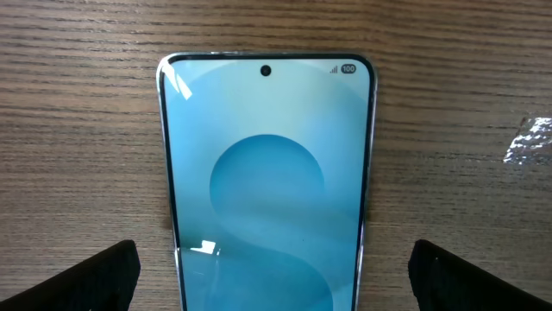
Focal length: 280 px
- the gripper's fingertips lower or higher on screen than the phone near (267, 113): lower
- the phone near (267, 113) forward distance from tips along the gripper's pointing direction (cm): 2
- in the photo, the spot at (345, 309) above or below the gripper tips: below
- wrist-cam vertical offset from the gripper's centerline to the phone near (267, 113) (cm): up 4
